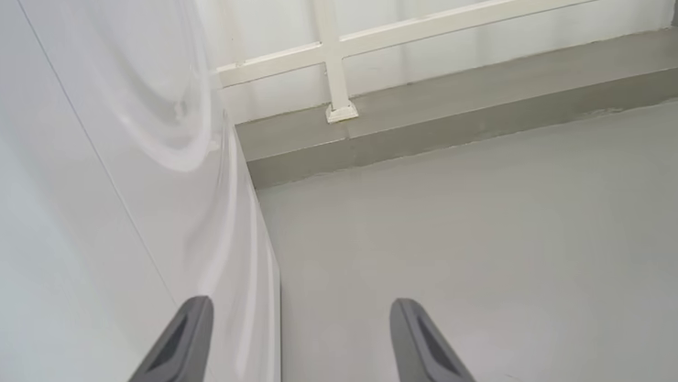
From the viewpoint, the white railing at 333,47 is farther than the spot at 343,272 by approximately 35.0 cm.
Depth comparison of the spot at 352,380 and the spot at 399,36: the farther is the spot at 399,36.
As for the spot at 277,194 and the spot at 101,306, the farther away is the spot at 277,194.
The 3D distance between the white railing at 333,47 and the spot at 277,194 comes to 36.1 cm.
